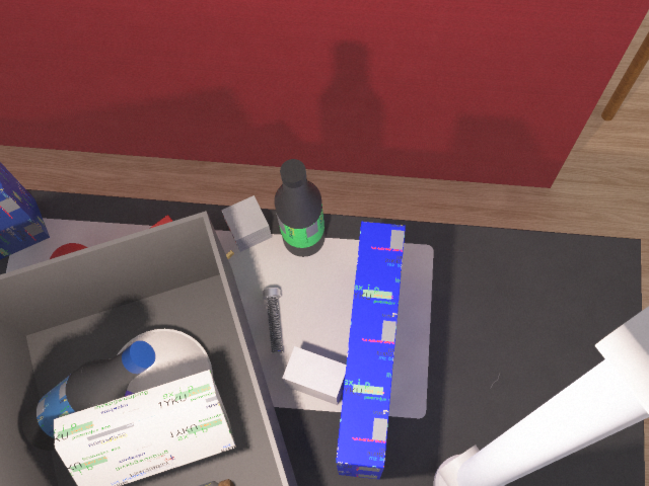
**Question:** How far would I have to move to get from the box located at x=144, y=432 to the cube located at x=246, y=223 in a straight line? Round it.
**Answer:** about 0.36 metres

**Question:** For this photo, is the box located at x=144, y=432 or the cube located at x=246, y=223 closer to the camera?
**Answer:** the box

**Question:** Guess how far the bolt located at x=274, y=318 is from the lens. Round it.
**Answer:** about 1.18 metres

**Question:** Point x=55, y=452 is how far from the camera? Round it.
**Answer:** about 1.14 metres

